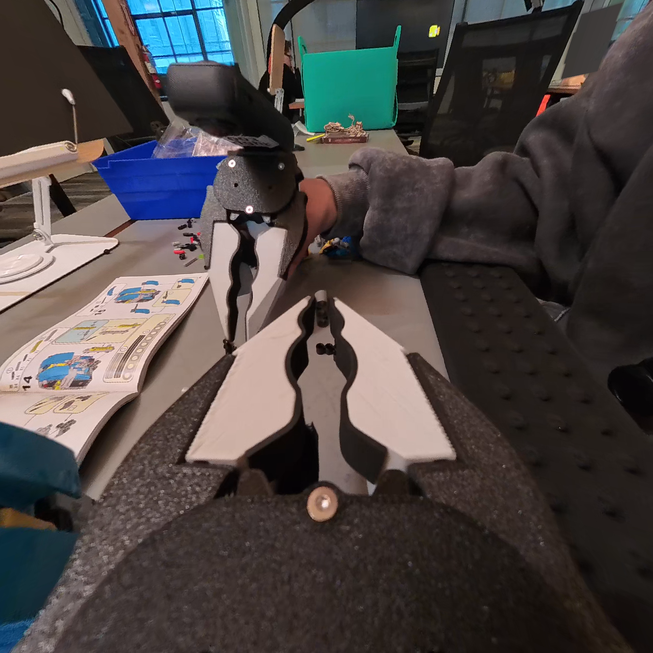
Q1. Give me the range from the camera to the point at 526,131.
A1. 292 millimetres

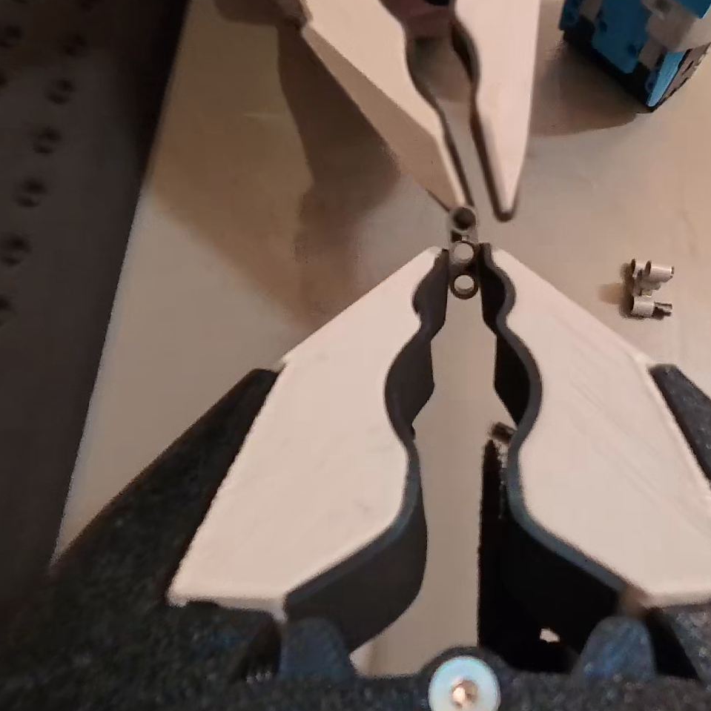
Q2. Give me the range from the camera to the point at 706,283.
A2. 219 millimetres

